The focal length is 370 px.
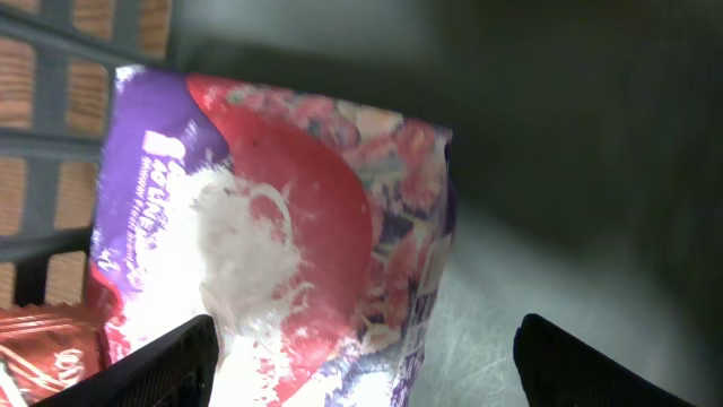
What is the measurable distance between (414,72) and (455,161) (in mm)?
40

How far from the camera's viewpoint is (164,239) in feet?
0.38

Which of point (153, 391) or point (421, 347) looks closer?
point (153, 391)

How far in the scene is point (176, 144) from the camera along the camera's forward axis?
11.6 cm

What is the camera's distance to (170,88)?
122mm

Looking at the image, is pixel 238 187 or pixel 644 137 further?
pixel 644 137

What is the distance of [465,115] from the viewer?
14.7cm

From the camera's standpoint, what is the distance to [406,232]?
0.10m

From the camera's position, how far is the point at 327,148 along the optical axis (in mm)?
106

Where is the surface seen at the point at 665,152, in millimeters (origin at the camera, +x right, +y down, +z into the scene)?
(111, -19, 133)

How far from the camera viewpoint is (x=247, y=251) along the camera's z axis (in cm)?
10.7

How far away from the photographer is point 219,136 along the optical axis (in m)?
0.11

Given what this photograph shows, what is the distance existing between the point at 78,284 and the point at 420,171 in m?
0.14

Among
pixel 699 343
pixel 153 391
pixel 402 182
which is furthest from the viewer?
pixel 699 343

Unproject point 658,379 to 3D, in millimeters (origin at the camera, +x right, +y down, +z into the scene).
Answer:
(110, 66, 137)

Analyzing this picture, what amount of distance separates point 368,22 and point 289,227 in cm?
9.8

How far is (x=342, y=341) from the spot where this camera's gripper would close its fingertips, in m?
0.01

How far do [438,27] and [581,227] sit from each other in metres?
0.10

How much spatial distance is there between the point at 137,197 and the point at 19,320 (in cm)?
5.0

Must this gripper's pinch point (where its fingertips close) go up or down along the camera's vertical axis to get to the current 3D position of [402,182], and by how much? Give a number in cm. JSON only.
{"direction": "up", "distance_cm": 4.0}

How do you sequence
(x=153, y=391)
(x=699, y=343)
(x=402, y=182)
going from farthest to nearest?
(x=699, y=343), (x=402, y=182), (x=153, y=391)

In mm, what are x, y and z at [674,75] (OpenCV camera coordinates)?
(111, -46, 130)

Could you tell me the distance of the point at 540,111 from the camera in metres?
0.14

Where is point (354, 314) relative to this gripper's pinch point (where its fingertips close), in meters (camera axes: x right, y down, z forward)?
(-0.002, -0.003, 0.007)

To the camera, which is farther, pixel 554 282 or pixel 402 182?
pixel 554 282

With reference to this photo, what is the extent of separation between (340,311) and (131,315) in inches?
2.97

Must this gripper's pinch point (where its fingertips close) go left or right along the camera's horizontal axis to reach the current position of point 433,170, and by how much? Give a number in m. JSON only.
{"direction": "right", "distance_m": 0.020}
